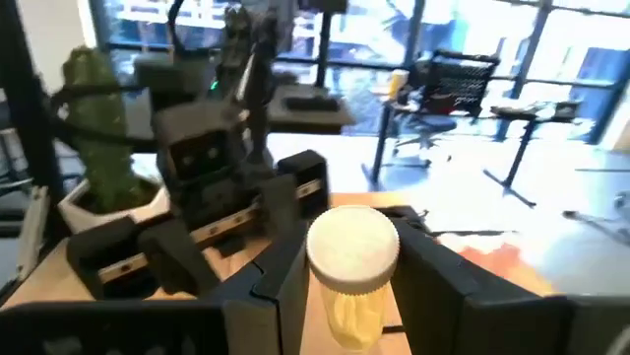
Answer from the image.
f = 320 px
The point at (336,198) is farther from the camera than the point at (380,230) by 0.74 m.
Straight-line distance, the point at (233,177) to the point at (371,159): 3.18 m.
Seen from the camera, of the point at (364,152) and the point at (505,117) the further one is the point at (364,152).
distance from the point at (380,230) to the point at (533,159) is roughly 4.61 m
Relative to the point at (233,177), the point at (371,159) is further back by 3.11 m.
The distance from the camera to the point at (533,159) comes out to 3.90 m.
The estimated distance from the point at (505,117) to the point at (364,152) is 1.46 m.
